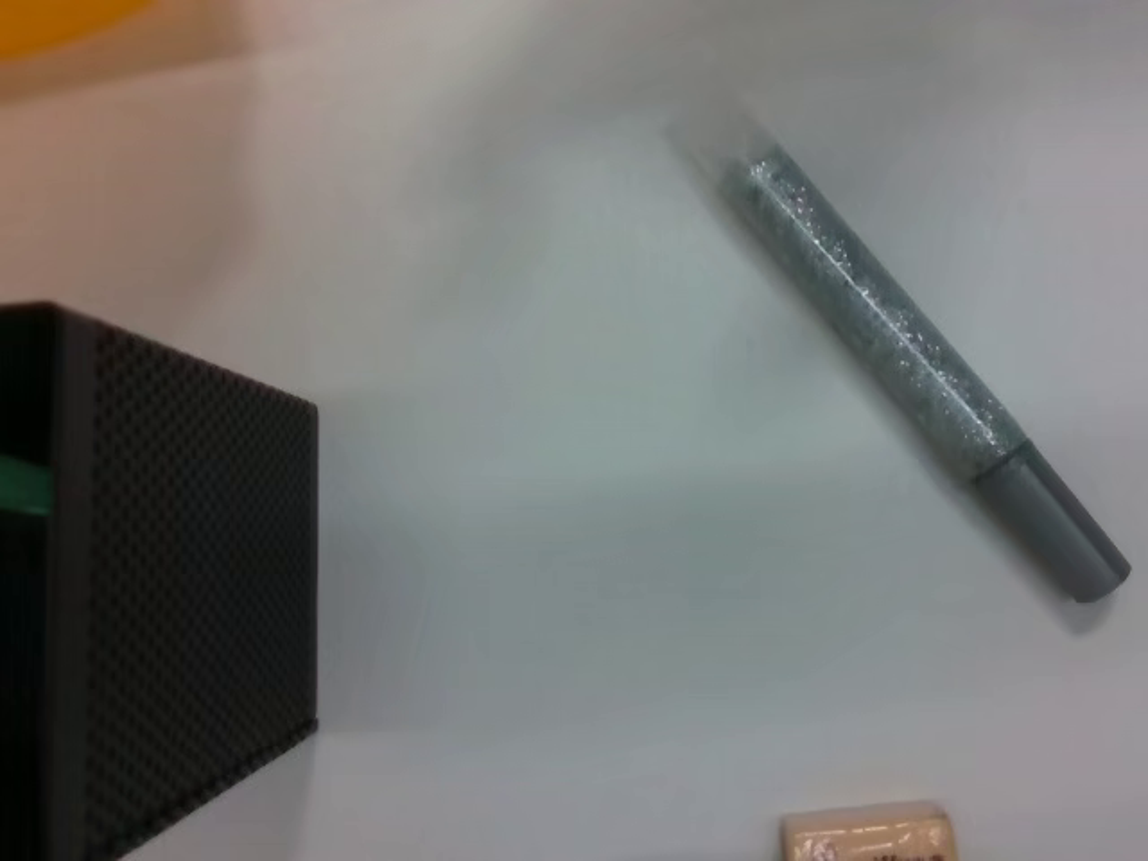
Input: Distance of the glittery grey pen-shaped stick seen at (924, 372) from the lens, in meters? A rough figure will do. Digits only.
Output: 0.22
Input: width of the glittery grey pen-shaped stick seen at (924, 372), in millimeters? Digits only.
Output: 16
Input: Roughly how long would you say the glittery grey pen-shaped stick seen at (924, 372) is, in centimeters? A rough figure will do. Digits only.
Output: 13
